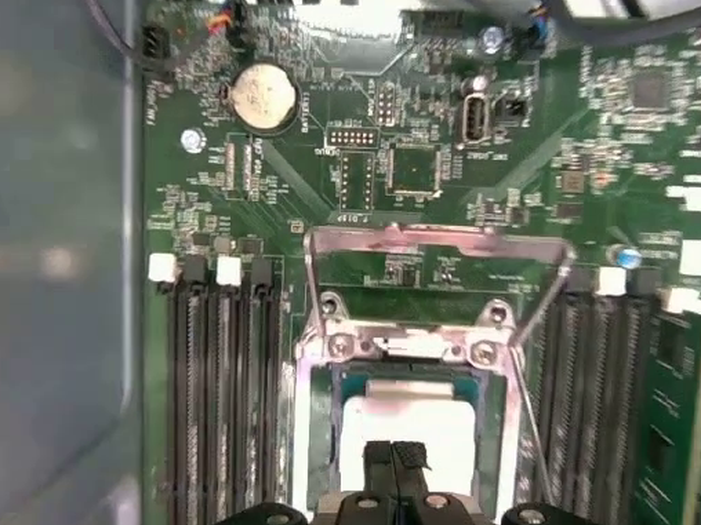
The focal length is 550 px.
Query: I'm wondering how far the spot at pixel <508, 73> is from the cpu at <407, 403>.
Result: 11.2 cm
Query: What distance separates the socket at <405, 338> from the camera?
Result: 17.9 cm
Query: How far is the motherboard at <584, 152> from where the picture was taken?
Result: 17.6 cm
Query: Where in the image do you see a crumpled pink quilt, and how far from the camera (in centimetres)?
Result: This image doesn't seem to have a crumpled pink quilt in it.
